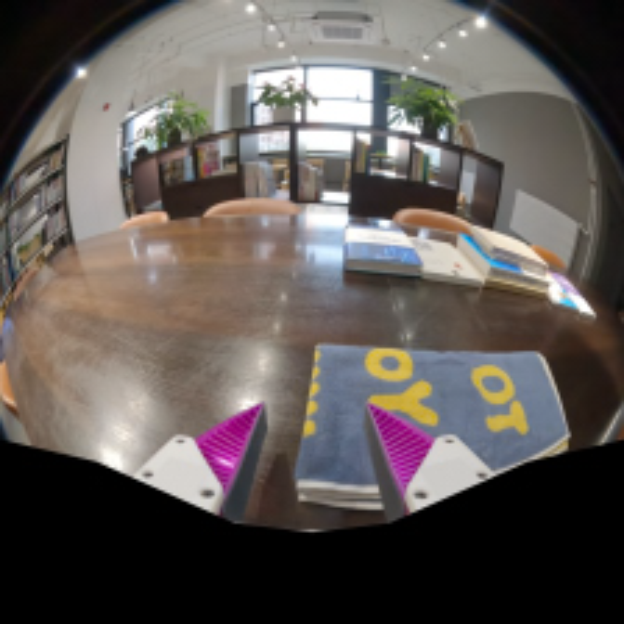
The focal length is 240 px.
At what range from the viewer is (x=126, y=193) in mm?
2260

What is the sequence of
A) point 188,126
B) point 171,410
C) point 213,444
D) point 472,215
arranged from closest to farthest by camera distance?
point 213,444
point 171,410
point 188,126
point 472,215

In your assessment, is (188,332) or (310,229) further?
(310,229)

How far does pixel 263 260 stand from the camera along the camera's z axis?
0.497 m

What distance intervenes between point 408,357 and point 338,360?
8.0 centimetres

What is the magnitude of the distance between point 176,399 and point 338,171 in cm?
498.2

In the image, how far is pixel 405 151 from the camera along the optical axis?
1.354 metres

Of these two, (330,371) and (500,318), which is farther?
(500,318)

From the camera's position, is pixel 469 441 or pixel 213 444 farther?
pixel 469 441

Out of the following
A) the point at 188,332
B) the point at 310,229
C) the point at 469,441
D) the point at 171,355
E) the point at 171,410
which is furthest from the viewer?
the point at 310,229

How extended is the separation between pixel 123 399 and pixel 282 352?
219 mm

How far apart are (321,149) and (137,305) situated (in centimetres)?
524.2

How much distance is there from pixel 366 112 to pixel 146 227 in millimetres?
5334

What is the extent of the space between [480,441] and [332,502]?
150 millimetres

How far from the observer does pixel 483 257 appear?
0.449 metres

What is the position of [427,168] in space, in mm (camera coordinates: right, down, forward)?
(752, -932, 1258)

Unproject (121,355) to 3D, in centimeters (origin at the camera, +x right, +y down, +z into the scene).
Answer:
(-28.1, 6.5, 27.0)

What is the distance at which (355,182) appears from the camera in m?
1.342

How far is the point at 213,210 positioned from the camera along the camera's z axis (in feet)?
2.805

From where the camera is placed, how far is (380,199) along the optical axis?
4.549 feet

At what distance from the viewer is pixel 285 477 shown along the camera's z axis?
0.569ft

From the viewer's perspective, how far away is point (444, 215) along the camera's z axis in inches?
31.87

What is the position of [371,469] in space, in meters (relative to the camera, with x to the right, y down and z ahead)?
(0.047, 0.126, 0.160)
